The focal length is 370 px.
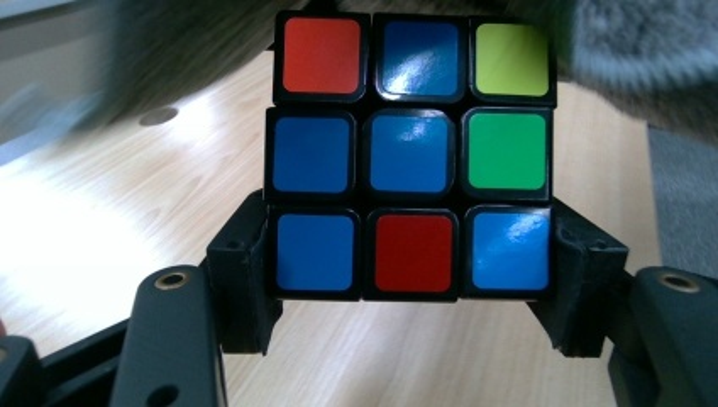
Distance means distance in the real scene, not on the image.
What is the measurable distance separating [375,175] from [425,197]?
0.47 inches

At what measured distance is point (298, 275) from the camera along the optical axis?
0.08 m

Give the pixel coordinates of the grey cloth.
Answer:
[644, 51]

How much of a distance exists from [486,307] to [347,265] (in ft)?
0.49

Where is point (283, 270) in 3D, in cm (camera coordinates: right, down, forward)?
(-1.6, 1.5, 8.0)

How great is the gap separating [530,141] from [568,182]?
237 millimetres

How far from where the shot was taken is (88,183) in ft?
1.15

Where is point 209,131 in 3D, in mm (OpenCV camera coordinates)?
(-168, -81, 412)

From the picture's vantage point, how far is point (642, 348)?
0.205 ft

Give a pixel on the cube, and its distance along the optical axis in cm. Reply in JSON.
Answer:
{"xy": [412, 156], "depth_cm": 7.9}

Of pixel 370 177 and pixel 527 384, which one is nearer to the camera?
pixel 370 177

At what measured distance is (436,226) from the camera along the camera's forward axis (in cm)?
7.8

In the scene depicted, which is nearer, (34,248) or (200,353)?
(200,353)

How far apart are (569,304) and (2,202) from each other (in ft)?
1.51

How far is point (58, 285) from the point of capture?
0.819ft

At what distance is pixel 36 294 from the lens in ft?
0.81

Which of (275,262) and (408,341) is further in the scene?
(408,341)

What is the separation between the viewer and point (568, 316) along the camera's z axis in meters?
0.07

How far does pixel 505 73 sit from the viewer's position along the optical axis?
0.257 ft
